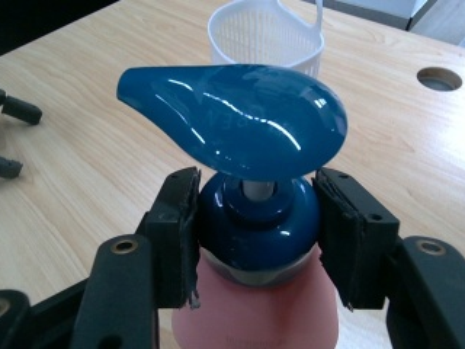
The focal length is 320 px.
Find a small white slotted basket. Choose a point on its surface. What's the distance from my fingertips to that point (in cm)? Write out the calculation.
Where the fingertips would meet: at (254, 192), depth ≈ 11.2 cm
Small white slotted basket: at (257, 34), depth ≈ 37.0 cm
Ahead = object depth − fingertip depth = 37.0 − 11.2 = 25.8 cm
Right of the fingertips ≈ 2.5 cm
Down from the fingertips ≈ -17.1 cm
Distance = √(ahead² + right² + down²) = √(25.8² + 2.5² + (-17.1)²) = 31.1 cm
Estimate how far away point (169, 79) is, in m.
0.058
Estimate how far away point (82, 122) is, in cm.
38.8
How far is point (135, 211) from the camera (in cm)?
30.0
